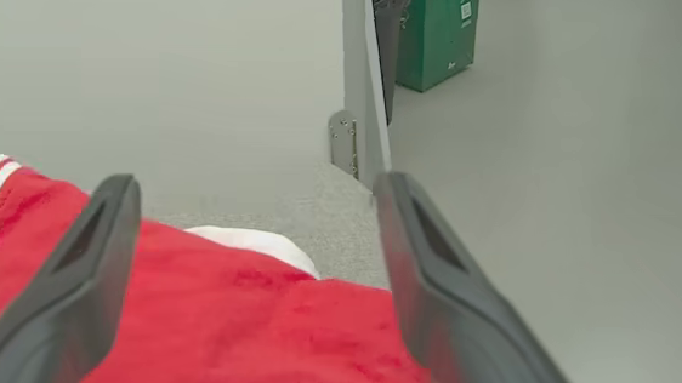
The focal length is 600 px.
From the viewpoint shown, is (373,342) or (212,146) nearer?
(373,342)

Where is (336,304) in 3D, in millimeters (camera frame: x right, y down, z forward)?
(-2, 43, 238)

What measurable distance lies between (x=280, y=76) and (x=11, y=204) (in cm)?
44.8

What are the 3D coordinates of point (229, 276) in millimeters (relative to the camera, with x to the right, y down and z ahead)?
(-44, 34, 241)

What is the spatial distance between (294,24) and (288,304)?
1.479 ft

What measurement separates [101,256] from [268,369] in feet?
0.458

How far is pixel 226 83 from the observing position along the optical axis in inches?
25.10

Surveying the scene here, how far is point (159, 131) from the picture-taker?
25.18 inches

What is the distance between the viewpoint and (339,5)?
63.3cm

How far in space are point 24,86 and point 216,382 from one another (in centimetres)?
48.0

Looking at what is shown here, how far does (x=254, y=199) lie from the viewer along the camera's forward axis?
381mm

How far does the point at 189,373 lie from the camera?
0.669ft

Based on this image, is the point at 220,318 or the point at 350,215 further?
the point at 350,215

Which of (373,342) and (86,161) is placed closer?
(373,342)

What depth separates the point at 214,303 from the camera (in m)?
0.228

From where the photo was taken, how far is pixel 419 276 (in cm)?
8.8

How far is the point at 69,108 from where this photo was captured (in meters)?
0.586

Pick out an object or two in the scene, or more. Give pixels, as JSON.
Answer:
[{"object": "green bin", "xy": [444, 1]}]
